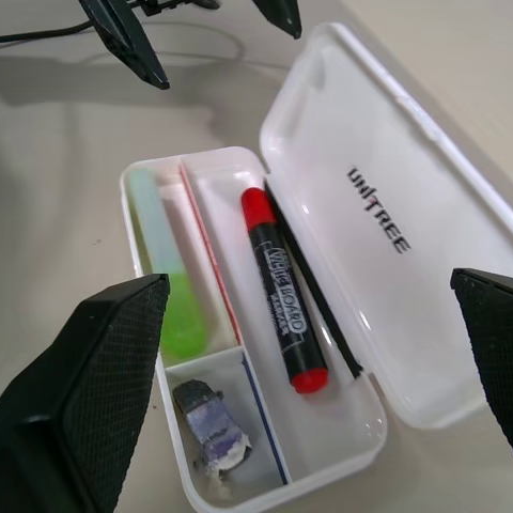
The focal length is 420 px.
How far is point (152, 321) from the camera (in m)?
0.092
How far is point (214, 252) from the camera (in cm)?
24.1
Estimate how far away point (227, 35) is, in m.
0.391
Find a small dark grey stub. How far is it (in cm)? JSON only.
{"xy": [211, 419], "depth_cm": 17.3}
